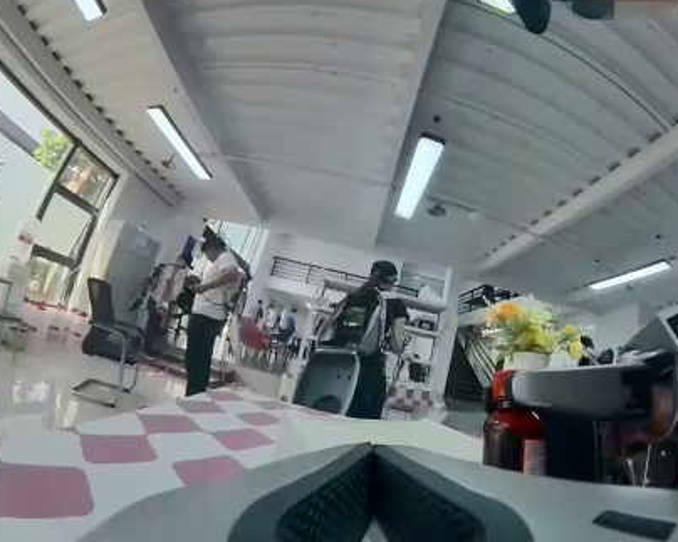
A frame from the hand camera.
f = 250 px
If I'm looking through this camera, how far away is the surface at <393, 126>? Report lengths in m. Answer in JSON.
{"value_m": 2.21}
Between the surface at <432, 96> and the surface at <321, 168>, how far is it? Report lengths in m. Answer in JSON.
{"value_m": 1.60}
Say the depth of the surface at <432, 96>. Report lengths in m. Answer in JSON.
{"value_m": 1.80}
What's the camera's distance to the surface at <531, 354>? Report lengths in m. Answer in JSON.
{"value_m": 0.39}
